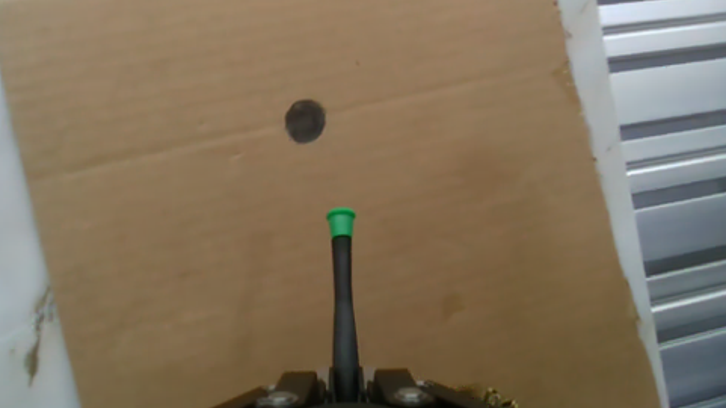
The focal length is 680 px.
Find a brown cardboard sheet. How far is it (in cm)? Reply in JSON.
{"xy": [174, 29], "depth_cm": 33.5}
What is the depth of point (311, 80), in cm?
35.0
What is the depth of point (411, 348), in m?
0.353
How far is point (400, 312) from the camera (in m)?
0.353
